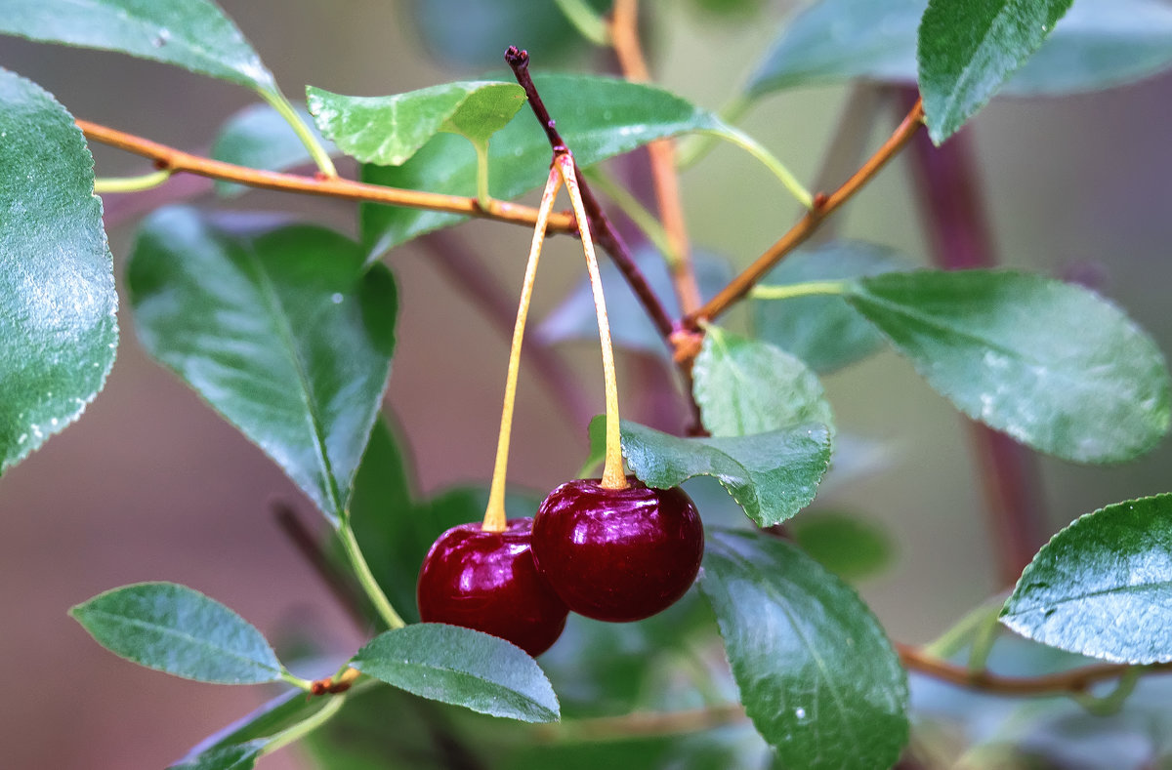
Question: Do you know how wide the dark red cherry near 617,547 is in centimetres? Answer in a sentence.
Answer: The real width of the dark red cherry near 617,547 is roughly 1.8cm.

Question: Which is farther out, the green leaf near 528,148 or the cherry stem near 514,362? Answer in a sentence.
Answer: Seen from the camera, of the green leaf near 528,148 and the cherry stem near 514,362 the further one is the green leaf.

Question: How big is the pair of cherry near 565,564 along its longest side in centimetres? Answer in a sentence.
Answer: The estimated length of the pair of cherry near 565,564 is 3.2cm.

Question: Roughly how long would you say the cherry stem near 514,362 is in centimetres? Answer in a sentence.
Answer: In real life, the cherry stem near 514,362 is about 4.2cm long.

